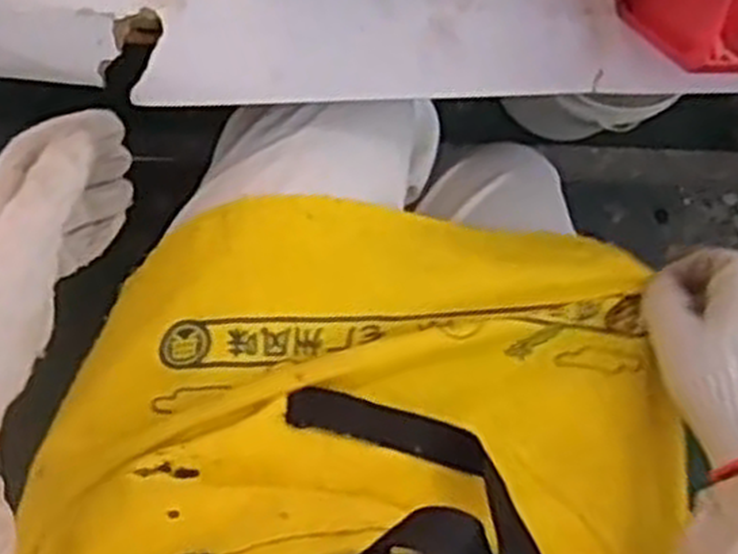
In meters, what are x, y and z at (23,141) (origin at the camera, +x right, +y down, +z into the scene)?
(-0.165, -0.065, 0.443)

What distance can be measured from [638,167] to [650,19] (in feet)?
2.448

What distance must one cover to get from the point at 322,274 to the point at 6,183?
215 mm

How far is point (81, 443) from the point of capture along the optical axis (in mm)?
548

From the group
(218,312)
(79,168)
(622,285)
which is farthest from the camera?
(622,285)

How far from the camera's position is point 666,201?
149.0 cm

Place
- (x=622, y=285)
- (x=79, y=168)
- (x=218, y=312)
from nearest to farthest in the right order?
1. (x=79, y=168)
2. (x=218, y=312)
3. (x=622, y=285)

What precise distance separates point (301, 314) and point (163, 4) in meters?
0.206

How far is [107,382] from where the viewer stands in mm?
564

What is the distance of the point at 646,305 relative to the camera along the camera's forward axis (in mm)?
621

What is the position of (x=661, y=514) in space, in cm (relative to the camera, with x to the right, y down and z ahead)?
(15.8, 13.0, 60.8)

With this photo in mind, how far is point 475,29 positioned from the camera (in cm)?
60.5

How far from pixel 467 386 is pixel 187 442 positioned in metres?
0.164

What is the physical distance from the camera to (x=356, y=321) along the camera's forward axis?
0.588m

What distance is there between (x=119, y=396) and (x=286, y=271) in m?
0.121

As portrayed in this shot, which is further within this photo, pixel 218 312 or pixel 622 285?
pixel 622 285

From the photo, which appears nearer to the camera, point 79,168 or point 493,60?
point 79,168

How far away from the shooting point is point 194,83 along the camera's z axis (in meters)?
0.584

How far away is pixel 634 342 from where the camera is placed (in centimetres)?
61.8

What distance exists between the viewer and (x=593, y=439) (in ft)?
1.946

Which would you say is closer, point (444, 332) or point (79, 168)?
point (79, 168)

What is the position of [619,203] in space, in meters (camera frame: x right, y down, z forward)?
(0.338, -0.108, 1.455)

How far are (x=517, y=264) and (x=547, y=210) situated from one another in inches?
3.93
